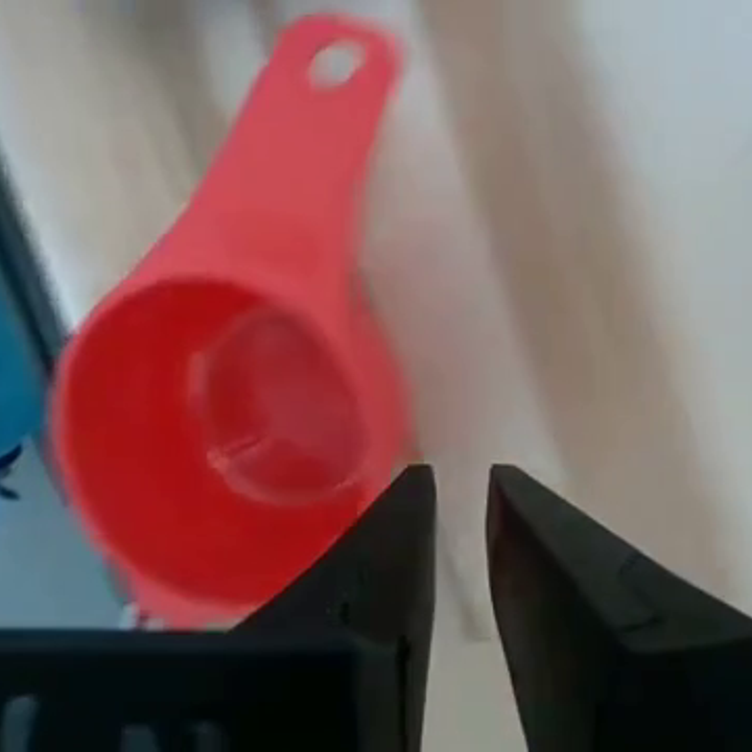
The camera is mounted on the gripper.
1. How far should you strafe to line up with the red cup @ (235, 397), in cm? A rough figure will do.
For the fingers to line up with the red cup @ (235, 397), the hand should shift 6 centimetres left.
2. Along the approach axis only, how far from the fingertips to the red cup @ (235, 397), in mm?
The fingertips would draw even with the red cup @ (235, 397) after a forward move of 98 millimetres.
